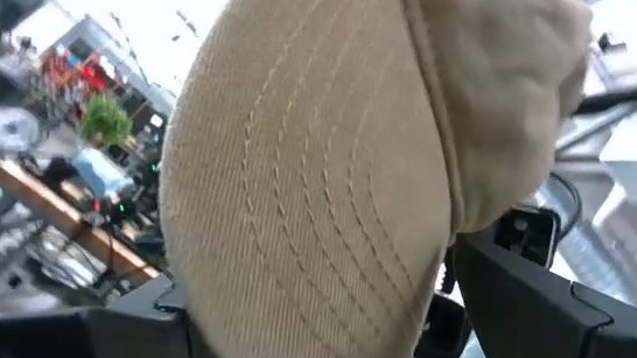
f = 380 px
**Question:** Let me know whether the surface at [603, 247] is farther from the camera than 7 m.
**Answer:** no

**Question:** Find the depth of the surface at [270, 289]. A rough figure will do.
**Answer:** I'd say 0.07 m.

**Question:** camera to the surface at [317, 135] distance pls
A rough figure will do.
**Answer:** Around 0.08 m.

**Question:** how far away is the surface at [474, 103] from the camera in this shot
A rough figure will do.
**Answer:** Roughly 0.10 m from the viewpoint.

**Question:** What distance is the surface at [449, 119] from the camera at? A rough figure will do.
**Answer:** 0.10 m from the camera.

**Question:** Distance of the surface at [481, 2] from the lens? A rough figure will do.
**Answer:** Estimated at 0.09 m.

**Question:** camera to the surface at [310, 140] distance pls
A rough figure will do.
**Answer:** The depth is 0.08 m.

